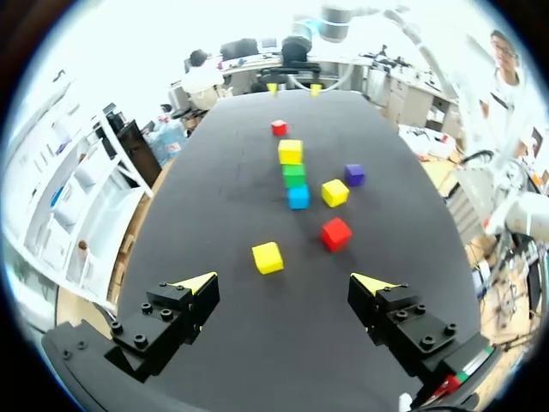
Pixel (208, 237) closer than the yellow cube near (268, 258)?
no
